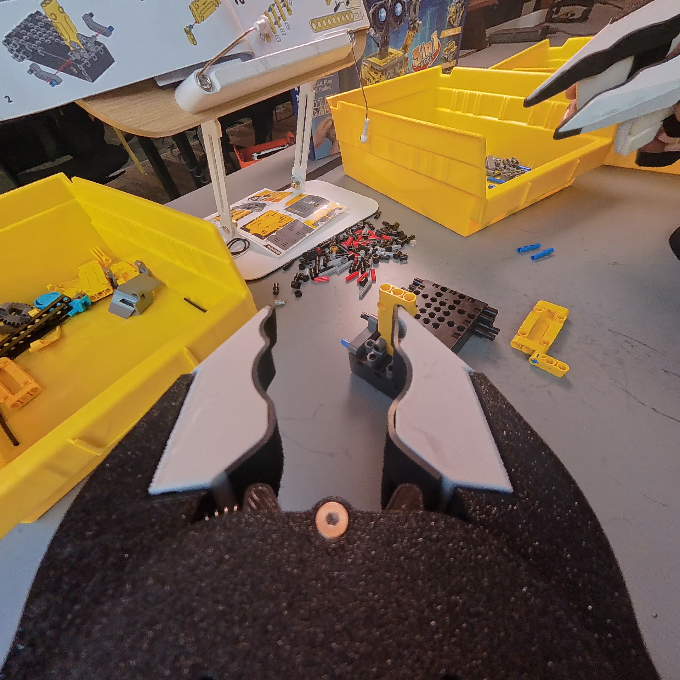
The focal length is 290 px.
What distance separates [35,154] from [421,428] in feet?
8.319

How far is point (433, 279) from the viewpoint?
28.7 centimetres

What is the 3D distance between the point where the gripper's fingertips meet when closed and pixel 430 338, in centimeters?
5.7

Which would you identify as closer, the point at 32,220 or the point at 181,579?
the point at 181,579

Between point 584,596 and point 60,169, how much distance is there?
2.466 m

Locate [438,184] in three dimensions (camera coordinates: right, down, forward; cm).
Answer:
(10.9, -17.2, 31.5)

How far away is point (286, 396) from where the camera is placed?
0.221 metres

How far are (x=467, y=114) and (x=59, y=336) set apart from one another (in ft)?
2.009

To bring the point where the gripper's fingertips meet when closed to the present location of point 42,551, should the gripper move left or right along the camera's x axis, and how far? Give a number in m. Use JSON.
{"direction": "left", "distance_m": 0.178}

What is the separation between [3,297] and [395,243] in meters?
0.439

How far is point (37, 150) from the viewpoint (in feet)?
5.221

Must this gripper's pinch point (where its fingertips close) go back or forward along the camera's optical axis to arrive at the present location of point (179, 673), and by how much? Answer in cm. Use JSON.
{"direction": "back", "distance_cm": 11.6}

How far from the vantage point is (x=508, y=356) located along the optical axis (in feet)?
0.722

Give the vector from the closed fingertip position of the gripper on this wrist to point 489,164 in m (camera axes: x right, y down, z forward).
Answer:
(0.214, -0.237, 0.256)

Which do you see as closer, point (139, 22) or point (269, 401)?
point (269, 401)

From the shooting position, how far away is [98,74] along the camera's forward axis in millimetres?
174

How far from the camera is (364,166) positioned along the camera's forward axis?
0.415m

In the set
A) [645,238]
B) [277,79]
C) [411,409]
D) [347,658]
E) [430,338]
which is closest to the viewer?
[347,658]

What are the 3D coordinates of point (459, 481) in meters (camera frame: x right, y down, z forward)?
(0.026, 0.031, 0.063)

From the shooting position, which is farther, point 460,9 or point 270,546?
point 460,9

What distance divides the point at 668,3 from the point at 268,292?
0.361 m

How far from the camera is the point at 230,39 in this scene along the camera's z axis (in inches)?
8.24

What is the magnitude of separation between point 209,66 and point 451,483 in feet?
0.959

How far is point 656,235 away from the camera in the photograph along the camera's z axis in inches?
11.38

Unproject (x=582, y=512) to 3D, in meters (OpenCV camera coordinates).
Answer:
(0.049, 0.035, 0.057)

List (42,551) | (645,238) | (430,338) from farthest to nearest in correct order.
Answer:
1. (645,238)
2. (42,551)
3. (430,338)

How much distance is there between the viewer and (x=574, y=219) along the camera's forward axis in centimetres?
32.3
